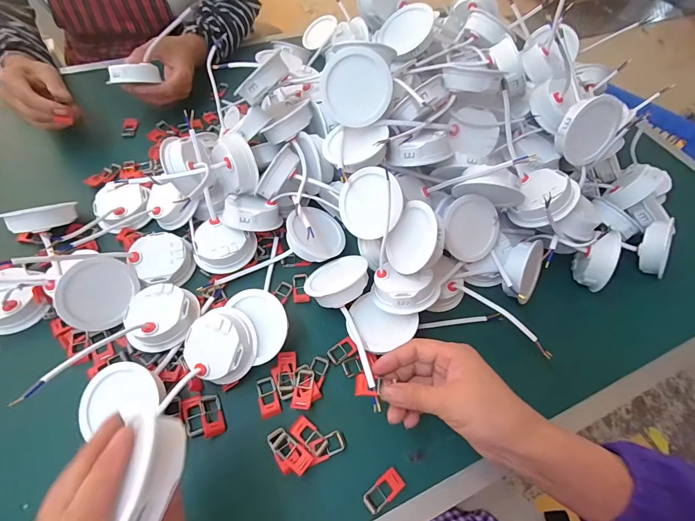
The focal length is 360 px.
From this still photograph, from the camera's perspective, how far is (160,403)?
0.989 feet

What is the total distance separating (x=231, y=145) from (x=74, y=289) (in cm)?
20.9

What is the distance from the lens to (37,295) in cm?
36.6

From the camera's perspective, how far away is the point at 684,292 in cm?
42.9

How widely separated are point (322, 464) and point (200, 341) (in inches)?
6.20

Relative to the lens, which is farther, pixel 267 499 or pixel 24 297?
pixel 24 297

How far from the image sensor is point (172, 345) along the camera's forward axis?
0.358m

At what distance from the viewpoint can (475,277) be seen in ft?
1.359

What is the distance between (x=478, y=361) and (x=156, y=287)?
0.319 meters

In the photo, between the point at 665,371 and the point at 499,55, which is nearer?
the point at 499,55

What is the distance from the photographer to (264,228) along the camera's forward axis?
41.3cm

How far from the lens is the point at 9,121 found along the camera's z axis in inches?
20.91

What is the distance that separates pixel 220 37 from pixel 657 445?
1565 mm

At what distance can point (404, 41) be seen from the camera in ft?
1.463

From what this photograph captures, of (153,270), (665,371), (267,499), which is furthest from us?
(665,371)

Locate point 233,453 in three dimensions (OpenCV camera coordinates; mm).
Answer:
(-102, 173, 321)

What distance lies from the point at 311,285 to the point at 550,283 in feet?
0.934

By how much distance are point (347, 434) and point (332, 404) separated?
0.098ft

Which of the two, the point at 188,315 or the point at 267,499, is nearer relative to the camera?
the point at 267,499

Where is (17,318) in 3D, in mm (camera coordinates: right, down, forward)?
(-337, 60, 365)

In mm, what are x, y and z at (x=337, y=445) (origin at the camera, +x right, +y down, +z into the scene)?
(-9, 169, 327)

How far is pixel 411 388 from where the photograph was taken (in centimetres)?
29.5

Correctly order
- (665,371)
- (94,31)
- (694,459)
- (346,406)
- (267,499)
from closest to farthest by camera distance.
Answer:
(267,499), (346,406), (94,31), (694,459), (665,371)
